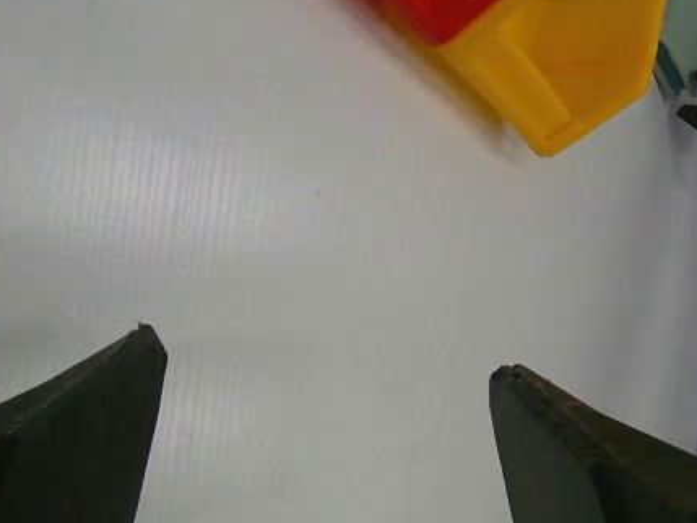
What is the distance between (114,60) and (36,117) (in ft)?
0.115

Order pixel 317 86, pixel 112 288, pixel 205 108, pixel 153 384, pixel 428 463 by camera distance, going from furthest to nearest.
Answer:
pixel 428 463 > pixel 317 86 > pixel 205 108 > pixel 112 288 > pixel 153 384

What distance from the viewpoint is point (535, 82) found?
343mm

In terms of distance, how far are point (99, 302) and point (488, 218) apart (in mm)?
248

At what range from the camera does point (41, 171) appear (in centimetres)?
21.2

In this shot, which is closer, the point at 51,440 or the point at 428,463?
the point at 51,440

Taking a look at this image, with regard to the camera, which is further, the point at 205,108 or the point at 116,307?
the point at 205,108

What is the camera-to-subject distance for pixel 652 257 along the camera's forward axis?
23.59 inches

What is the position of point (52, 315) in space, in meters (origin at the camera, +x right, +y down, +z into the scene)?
(-0.101, 0.019, 0.217)

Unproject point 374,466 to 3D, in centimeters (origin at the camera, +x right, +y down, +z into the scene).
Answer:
(1.4, 11.2, 34.1)

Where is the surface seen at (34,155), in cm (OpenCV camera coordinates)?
(-10.3, -3.5, 21.0)

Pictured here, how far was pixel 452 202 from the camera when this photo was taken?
0.370m

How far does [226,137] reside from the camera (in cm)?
26.1

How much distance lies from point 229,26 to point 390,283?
150mm

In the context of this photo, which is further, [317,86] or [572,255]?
[572,255]

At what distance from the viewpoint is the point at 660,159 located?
0.592 m

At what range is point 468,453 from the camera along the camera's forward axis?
0.406m

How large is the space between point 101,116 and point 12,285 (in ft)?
0.215

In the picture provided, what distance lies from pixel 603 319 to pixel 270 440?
353 mm

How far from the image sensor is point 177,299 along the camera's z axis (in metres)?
0.250

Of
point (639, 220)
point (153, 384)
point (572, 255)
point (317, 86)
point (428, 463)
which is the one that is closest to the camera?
point (153, 384)

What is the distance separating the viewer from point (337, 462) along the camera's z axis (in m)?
0.320

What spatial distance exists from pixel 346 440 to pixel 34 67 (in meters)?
0.219
